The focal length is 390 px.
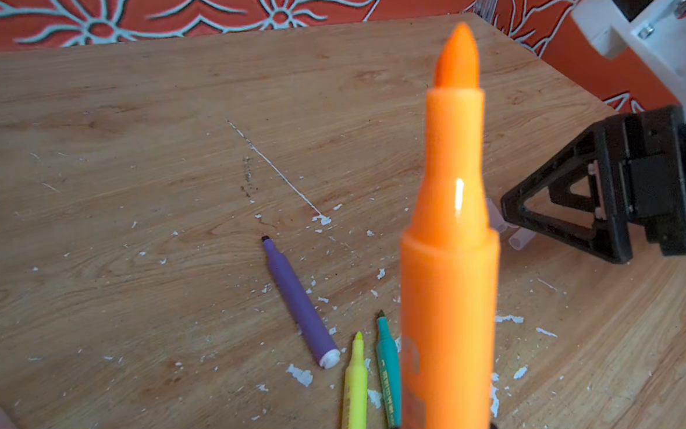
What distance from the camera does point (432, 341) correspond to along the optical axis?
0.062 m

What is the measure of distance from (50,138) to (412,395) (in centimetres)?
46.3

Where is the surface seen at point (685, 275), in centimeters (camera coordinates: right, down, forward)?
(36.5, 6.1, 34.8)

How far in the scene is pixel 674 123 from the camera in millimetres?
175

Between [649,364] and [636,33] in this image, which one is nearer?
[636,33]

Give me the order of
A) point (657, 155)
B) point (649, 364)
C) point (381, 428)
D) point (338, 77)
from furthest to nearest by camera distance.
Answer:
point (338, 77) > point (649, 364) > point (381, 428) > point (657, 155)

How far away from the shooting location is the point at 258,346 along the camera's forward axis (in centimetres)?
29.4

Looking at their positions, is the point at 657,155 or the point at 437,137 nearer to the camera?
the point at 437,137

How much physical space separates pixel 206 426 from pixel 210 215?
0.170 meters

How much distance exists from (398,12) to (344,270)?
58.3cm

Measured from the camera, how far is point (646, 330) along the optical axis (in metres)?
0.303

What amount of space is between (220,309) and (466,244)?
282 mm

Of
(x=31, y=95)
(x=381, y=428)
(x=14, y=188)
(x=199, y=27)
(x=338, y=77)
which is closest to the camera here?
(x=381, y=428)

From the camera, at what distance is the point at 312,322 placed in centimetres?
29.6

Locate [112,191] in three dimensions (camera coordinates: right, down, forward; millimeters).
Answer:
(-189, -17, 389)

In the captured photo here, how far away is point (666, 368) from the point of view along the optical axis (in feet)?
0.916

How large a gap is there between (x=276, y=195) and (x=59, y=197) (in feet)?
0.544

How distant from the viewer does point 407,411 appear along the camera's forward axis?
68 mm

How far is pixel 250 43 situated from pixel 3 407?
46.6 centimetres

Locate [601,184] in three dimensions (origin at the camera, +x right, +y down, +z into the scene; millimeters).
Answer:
(150, -17, 200)

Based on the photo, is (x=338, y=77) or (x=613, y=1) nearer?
(x=613, y=1)

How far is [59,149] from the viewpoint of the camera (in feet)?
1.385

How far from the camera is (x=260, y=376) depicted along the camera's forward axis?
0.280 m
